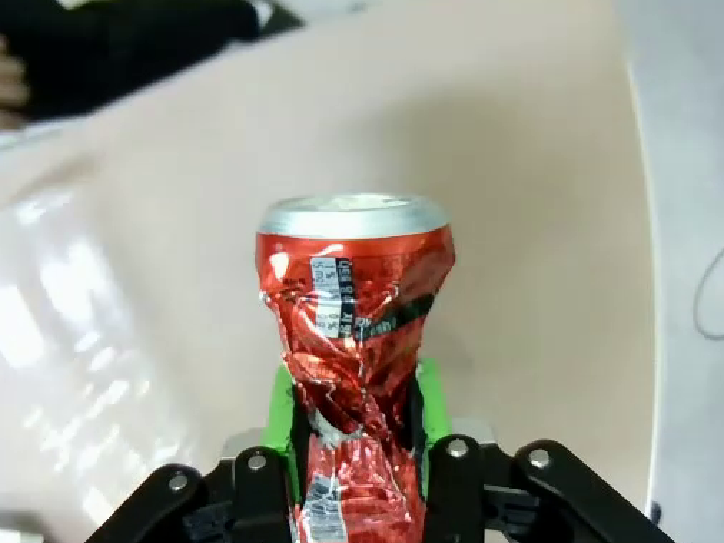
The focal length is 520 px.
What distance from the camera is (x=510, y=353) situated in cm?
26.3

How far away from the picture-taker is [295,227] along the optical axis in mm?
121

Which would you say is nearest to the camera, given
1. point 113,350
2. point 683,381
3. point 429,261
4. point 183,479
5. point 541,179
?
point 183,479

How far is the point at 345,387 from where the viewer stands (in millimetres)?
126

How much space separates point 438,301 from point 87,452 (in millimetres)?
285

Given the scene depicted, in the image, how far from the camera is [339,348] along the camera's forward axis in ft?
0.405

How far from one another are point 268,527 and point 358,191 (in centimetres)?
17.8

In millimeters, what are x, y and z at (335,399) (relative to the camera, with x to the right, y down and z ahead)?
(-6, 32, 128)

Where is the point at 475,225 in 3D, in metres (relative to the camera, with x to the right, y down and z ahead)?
(0.053, -0.021, 0.241)

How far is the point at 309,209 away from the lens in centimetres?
12.3

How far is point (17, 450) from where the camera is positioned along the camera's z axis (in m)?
0.358

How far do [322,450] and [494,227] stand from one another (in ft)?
0.486

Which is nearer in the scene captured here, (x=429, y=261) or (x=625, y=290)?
(x=429, y=261)

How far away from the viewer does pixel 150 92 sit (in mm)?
236

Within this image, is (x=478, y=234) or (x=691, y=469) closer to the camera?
(x=478, y=234)

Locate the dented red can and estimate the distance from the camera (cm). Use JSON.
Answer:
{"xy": [352, 331], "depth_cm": 12.2}

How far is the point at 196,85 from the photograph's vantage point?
0.232 metres

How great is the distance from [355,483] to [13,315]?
296 mm
